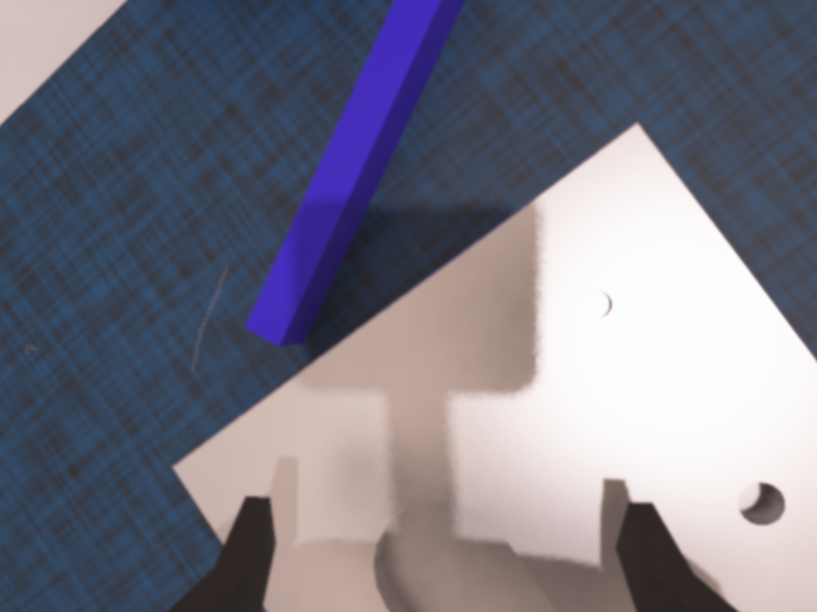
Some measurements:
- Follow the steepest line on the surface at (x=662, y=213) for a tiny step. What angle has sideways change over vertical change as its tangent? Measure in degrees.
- 90°
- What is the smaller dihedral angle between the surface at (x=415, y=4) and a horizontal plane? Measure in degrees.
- 0°
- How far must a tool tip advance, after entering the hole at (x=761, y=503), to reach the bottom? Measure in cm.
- 1.1 cm
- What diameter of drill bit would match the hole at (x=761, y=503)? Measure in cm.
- 0.9 cm
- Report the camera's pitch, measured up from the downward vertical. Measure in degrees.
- 12°
